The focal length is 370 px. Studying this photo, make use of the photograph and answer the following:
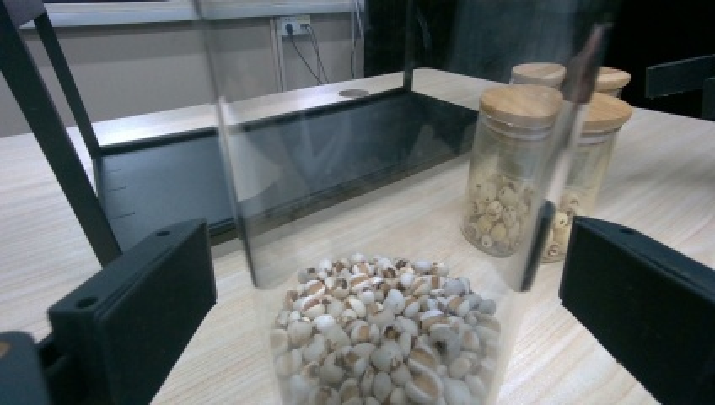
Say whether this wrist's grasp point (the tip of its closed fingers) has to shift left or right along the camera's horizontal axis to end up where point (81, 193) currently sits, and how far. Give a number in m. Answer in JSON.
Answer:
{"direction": "left", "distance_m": 0.138}

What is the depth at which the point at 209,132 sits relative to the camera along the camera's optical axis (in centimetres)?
38.4

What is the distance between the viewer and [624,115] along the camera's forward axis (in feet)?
0.565

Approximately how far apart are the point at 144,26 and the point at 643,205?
161.0 cm

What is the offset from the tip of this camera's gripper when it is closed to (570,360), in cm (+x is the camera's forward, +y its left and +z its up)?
(4.0, -8.1, -5.9)

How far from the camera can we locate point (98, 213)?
176 mm

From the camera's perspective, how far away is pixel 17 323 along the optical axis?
6.90 inches

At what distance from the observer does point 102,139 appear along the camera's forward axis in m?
0.407

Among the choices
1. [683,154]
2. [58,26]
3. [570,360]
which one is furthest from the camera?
[58,26]

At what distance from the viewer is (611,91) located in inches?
10.08

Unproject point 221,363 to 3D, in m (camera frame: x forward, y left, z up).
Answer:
(0.153, 0.057, -0.068)

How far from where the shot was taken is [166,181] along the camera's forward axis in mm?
291

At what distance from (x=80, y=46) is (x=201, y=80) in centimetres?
41.5

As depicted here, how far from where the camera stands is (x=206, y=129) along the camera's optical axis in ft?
1.260

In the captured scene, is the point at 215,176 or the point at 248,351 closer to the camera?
the point at 248,351

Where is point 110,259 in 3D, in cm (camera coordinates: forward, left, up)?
(18.6, 12.6, -2.9)

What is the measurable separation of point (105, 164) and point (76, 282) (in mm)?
159

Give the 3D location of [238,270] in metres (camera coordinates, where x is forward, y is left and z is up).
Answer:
(0.205, 0.067, -0.038)

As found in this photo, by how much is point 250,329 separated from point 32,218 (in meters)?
0.208

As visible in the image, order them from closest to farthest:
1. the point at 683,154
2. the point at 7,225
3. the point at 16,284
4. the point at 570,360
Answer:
the point at 570,360
the point at 16,284
the point at 7,225
the point at 683,154

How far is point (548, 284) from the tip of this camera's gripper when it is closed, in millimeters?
128

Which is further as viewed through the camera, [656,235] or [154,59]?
[154,59]

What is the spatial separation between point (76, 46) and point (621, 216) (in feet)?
5.433

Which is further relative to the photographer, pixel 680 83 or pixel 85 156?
pixel 85 156

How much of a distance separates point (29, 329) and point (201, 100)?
5.209ft

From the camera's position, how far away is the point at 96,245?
0.181 metres

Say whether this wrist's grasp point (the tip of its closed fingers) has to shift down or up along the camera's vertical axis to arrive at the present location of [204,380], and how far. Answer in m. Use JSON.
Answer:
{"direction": "down", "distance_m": 0.064}
